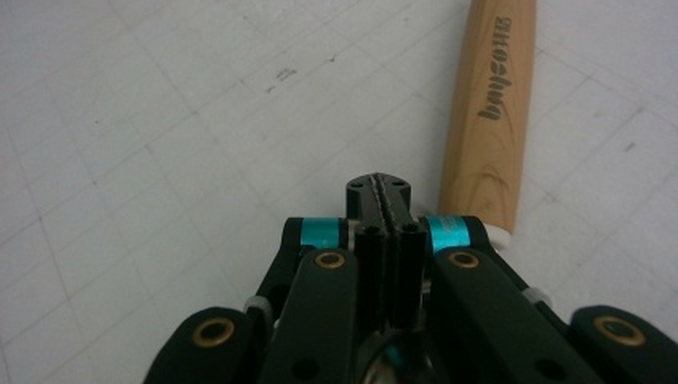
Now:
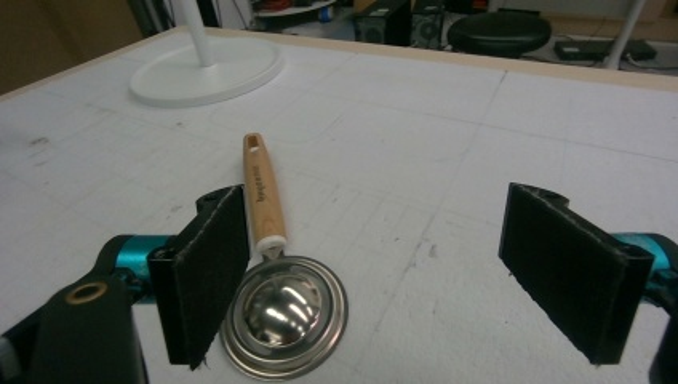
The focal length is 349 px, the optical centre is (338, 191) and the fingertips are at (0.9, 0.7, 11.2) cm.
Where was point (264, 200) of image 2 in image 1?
[498, 118]
